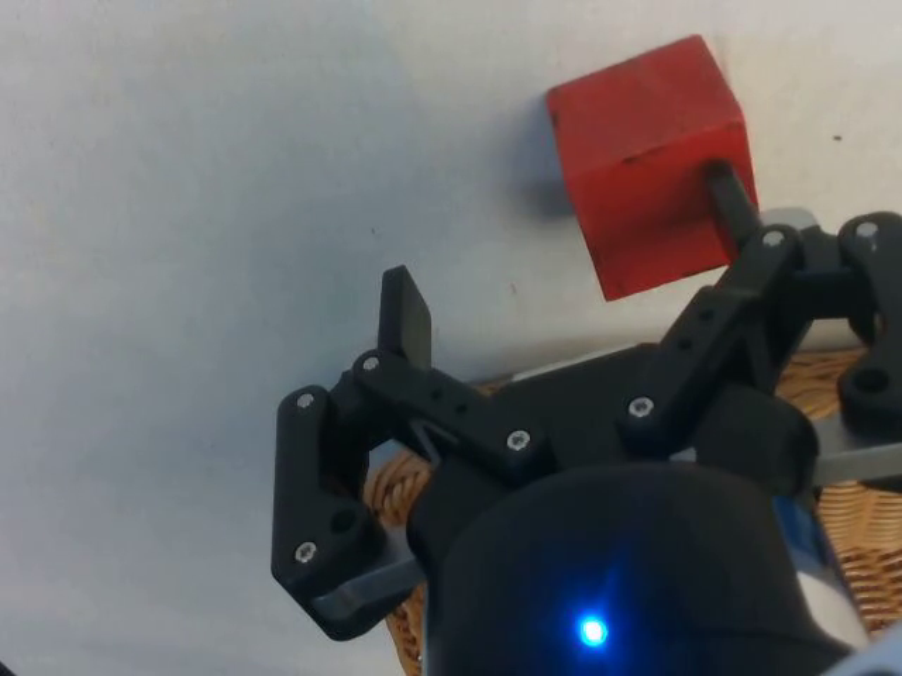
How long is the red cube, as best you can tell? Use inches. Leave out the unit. 2.6
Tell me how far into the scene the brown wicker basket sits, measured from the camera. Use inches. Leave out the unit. 16.5
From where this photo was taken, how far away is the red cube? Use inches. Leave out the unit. 9.2
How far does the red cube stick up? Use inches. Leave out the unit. 2.0
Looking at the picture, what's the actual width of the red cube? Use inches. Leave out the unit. 1.8
